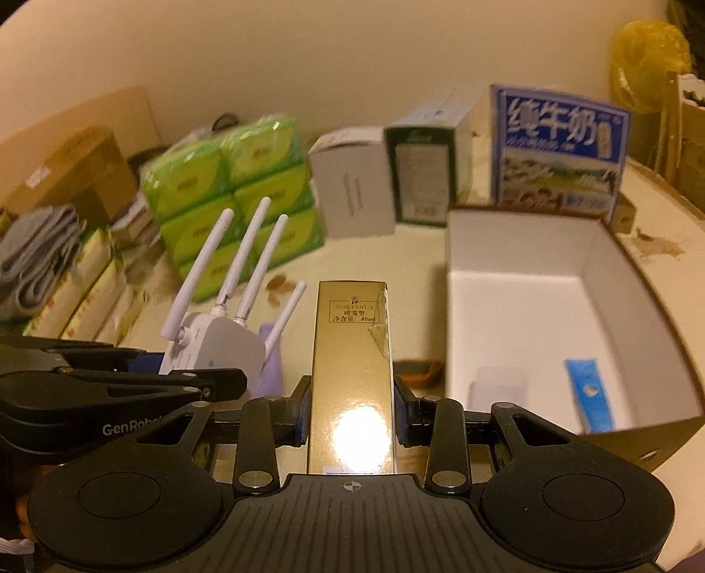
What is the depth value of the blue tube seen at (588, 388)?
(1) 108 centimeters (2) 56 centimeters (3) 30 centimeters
(3) 30 centimeters
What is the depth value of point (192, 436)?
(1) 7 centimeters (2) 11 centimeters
(1) 7 centimeters
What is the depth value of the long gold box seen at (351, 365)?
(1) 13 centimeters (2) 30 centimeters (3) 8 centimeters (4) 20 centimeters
(1) 13 centimeters
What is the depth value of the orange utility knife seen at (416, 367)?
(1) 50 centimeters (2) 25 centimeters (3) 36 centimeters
(3) 36 centimeters
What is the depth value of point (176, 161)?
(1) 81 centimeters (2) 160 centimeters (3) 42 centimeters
(3) 42 centimeters
